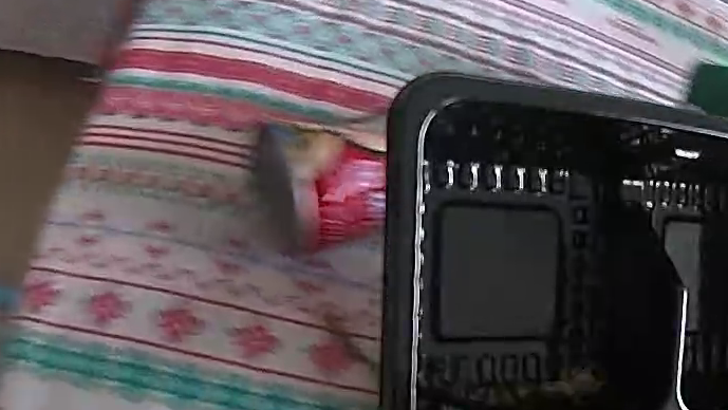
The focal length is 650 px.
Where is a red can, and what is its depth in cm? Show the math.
Position in the image: (316, 178)
Edges: (318, 128), (322, 247)
Apparent size = √((322 − 318)² + (247 − 128)²) = 119 px
Actual size ≈ 3.9 cm
Depth = focal length × actual size ÷ apparent size = 650 × 3.9 ÷ 119 = 21.3 cm
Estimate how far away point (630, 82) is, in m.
0.353
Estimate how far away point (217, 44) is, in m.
0.280
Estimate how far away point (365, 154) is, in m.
0.211
